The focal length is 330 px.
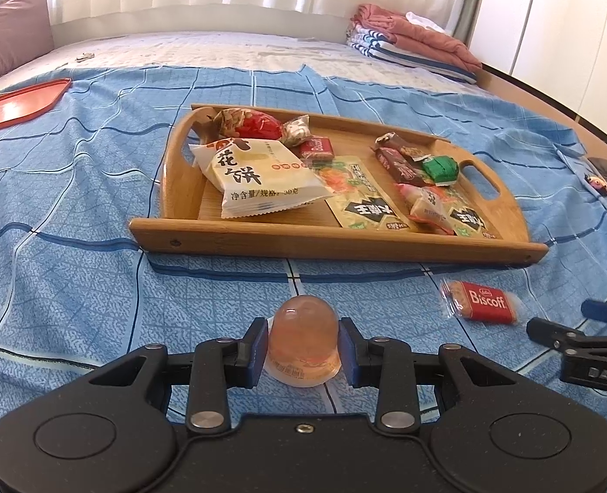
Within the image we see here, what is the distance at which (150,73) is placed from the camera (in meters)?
0.515

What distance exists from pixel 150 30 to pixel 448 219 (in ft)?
5.244

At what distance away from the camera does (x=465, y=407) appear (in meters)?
0.060

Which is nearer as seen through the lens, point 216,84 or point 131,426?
point 131,426

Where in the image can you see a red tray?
(5, 107)

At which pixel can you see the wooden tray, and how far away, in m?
[332, 244], 0.224 m

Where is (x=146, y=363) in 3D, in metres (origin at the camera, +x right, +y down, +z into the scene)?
(-0.044, 0.033, 0.080)

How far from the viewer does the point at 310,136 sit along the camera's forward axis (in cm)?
34.4

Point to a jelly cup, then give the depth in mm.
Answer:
(302, 340), 138 mm

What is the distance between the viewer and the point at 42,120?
1.170ft

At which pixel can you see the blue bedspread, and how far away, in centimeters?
(67, 286), 16.8 centimeters

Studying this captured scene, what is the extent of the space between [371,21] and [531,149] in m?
1.043

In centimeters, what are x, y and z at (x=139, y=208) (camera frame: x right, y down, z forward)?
(-13.2, -3.0, 23.6)

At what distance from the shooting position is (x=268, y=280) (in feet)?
0.691

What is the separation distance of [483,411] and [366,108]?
0.555 meters

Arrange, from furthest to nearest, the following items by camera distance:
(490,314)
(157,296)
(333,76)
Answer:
(333,76) → (490,314) → (157,296)

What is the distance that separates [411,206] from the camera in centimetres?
28.1

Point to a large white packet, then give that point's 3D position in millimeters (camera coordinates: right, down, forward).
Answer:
(259, 176), at (-34, -53, 244)

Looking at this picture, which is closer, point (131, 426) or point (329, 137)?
point (131, 426)

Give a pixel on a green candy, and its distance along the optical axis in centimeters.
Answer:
(439, 169), 34.9 centimeters

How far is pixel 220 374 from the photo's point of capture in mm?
78

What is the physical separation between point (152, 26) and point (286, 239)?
1570 millimetres

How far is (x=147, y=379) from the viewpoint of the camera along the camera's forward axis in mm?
71
